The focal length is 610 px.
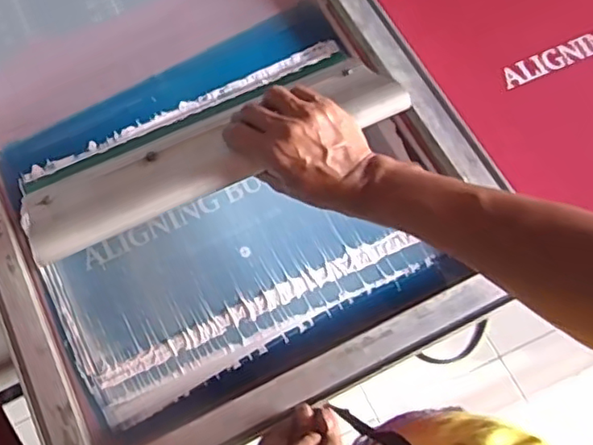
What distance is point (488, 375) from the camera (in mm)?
1418

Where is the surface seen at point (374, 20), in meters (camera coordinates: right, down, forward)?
(0.074, -0.207, 0.630)

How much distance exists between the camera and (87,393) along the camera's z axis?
53.1cm

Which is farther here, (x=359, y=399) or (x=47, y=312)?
(x=359, y=399)

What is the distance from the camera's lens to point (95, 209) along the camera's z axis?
0.51m

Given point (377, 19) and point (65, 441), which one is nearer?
point (65, 441)

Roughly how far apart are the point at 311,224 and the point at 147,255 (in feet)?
0.52

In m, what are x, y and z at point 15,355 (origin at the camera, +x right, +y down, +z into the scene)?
(-0.245, 0.116, 0.507)

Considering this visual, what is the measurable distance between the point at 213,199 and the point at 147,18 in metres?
0.23

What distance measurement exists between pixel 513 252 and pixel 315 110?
0.18 metres

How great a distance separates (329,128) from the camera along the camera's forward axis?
509mm

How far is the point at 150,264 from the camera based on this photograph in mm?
569

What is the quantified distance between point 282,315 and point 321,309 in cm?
3.6

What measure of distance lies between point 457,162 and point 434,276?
108 mm

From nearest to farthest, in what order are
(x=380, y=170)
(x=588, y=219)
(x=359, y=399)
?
(x=588, y=219) → (x=380, y=170) → (x=359, y=399)

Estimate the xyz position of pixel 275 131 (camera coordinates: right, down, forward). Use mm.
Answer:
(-20, -76, 496)

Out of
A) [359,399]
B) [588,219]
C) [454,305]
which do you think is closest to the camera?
[588,219]

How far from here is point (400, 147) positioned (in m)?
0.63

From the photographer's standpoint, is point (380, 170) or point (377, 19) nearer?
point (380, 170)

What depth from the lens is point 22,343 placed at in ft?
1.67

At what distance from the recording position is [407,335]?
0.56 meters

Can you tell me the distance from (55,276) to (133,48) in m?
0.26

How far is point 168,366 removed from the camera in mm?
547
